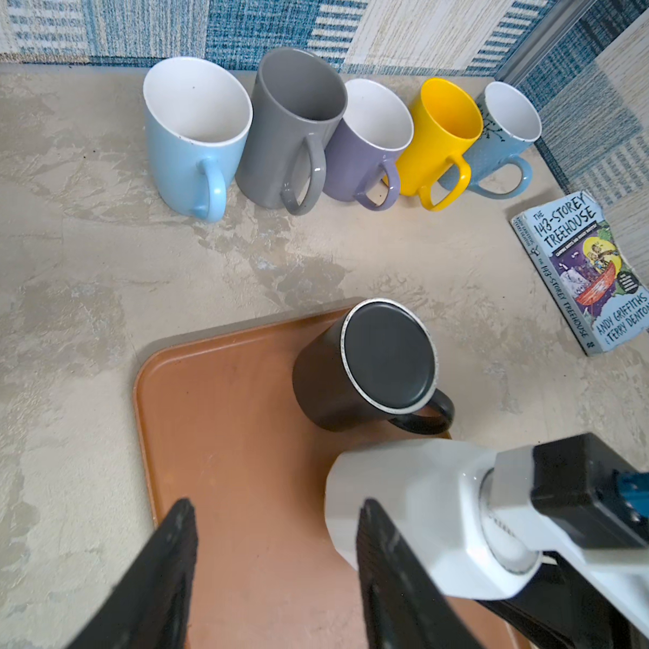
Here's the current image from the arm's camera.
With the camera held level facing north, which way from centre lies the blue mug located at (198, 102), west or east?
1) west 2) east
1) west
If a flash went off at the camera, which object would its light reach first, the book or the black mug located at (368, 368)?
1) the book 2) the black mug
2) the black mug
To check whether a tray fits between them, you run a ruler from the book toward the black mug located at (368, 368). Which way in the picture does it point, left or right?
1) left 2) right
1) left
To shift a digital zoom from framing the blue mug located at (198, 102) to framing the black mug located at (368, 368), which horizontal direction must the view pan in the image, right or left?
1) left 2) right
2) right
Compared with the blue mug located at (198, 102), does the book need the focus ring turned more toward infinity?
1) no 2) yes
2) yes
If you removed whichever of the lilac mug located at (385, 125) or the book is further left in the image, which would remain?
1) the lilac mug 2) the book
2) the book
